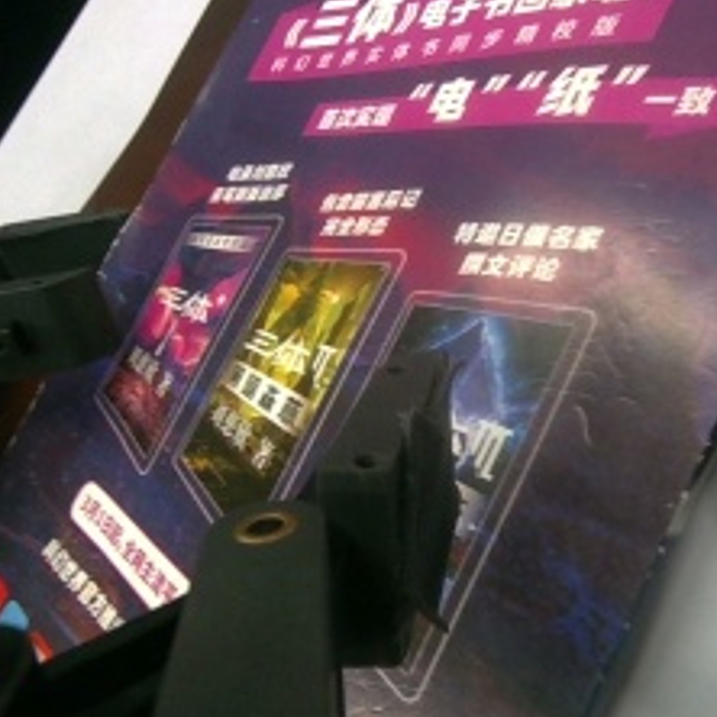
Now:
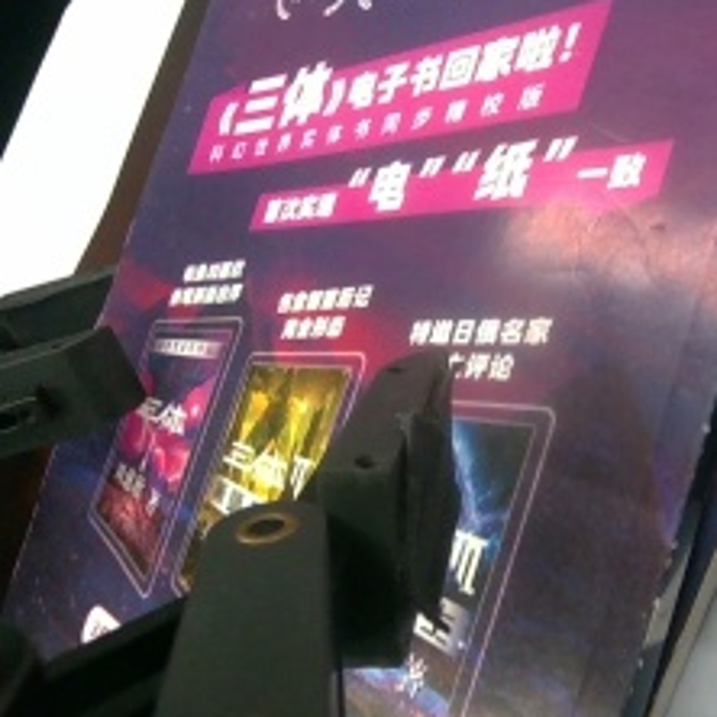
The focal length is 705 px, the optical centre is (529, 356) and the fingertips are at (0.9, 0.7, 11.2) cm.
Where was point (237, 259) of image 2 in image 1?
[284, 162]
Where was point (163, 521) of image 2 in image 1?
[172, 403]
